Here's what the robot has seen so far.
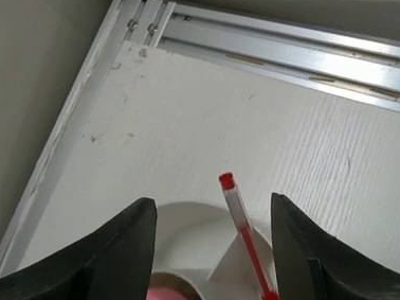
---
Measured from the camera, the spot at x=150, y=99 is 42.1 cm away.
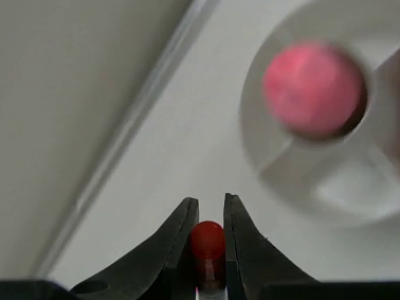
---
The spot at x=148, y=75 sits 53.9 cm from the camera.
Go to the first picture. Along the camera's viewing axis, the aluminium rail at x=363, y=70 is 35.5 cm out.
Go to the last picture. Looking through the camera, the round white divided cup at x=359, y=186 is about 31.1 cm away.
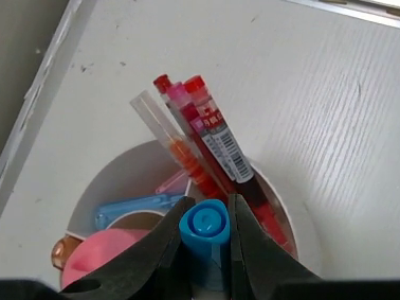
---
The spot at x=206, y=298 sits 12.4 cm from the camera.
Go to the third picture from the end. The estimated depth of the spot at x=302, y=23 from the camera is 40.1 cm.
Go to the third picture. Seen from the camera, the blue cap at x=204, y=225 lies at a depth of 11.2 cm.
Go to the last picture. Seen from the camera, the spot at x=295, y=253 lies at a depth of 19.7 cm.
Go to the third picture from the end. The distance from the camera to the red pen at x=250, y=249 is 24.3 cm.
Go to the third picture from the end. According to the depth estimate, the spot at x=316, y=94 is 35.0 cm from the camera.
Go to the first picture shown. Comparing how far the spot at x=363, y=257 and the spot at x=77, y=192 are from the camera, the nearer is the spot at x=363, y=257.
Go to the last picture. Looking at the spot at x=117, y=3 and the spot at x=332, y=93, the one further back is the spot at x=117, y=3.
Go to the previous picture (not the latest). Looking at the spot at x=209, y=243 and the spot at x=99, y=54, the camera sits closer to the spot at x=209, y=243.
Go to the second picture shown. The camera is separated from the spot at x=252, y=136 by 29.4 cm.
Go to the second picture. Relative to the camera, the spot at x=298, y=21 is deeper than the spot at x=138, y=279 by 20.9 cm.
